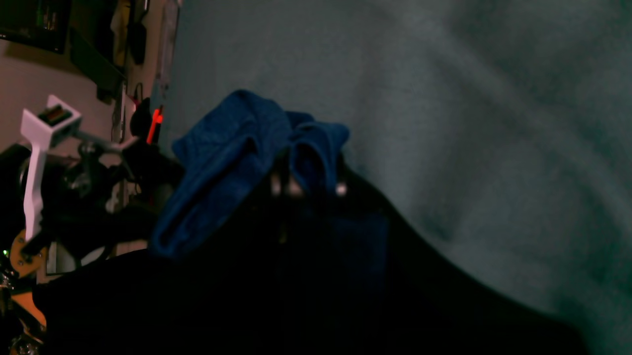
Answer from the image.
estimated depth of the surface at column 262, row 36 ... 20 cm
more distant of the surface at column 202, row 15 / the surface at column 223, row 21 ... The surface at column 202, row 15
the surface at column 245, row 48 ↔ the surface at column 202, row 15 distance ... 12 cm
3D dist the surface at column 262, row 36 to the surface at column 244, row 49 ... 3 cm
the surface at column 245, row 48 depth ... 22 cm
